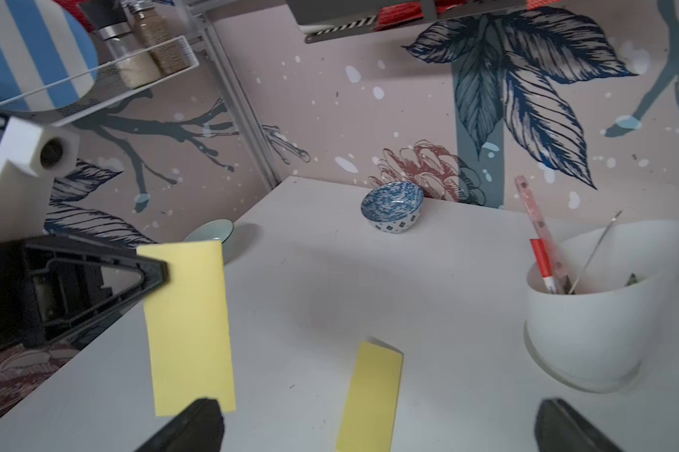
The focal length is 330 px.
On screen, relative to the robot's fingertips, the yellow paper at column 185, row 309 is higher.
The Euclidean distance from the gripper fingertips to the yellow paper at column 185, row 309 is 20 centimeters.
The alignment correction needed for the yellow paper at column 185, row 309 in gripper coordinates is 14 centimeters left and 7 centimeters down.
